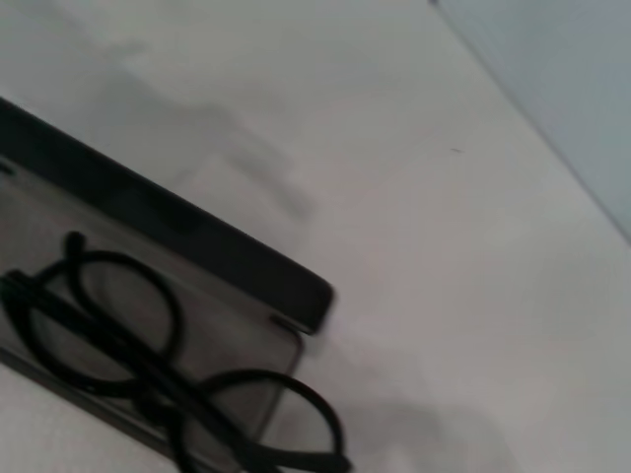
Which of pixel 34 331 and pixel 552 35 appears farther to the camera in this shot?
pixel 552 35

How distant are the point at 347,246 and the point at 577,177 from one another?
0.188 metres

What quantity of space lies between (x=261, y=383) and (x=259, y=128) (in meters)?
0.145

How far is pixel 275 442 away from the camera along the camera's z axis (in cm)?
25.5

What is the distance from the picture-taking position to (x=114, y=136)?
29.9 cm

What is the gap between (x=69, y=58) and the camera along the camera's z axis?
315mm

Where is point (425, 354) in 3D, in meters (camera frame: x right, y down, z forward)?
(0.051, 0.057, 0.293)

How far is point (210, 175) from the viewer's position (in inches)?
12.02

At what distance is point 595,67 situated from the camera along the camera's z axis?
1.205ft

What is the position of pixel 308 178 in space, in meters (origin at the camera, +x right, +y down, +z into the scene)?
(-0.008, -0.033, 0.325)

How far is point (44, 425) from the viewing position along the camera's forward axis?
0.751ft

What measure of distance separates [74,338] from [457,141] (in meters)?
0.253

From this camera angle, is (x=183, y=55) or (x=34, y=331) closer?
(x=34, y=331)

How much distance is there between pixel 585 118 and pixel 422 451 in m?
0.243

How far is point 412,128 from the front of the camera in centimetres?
37.3

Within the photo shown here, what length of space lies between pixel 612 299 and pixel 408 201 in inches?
5.27

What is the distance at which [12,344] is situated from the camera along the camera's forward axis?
23.8 centimetres

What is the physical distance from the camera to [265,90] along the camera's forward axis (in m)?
0.349

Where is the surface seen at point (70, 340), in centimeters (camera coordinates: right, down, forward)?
(-10.2, 4.1, 24.3)

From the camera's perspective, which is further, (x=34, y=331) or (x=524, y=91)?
(x=524, y=91)
